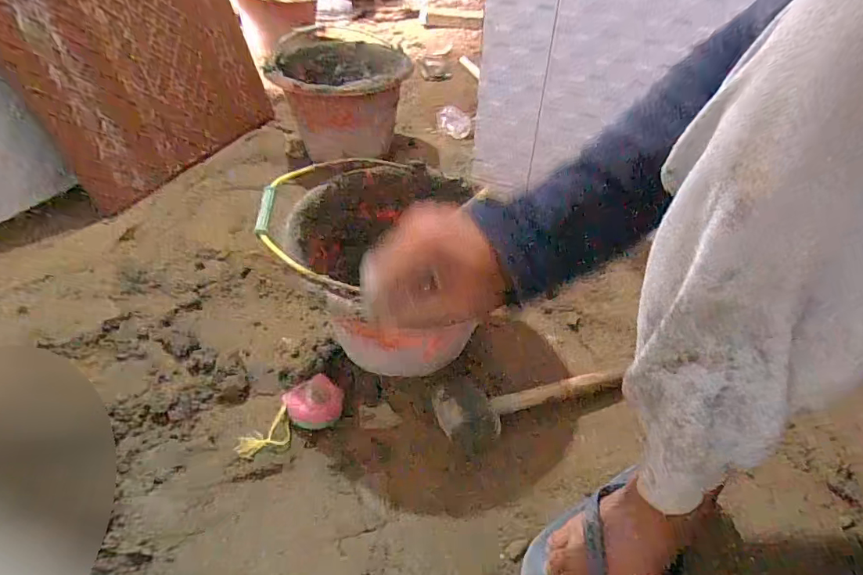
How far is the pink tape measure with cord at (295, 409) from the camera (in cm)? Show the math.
Opposite edges: (234, 449), (342, 390)
Real size ≈ 14.8 cm
Apparent size = sqrt((342 - 234)^2 + (449 - 390)^2) = 123 px
Focal length ≈ 460 px
Depth = focal length * real size / apparent size = 460 * 14.8 / 123 = 55.3 cm
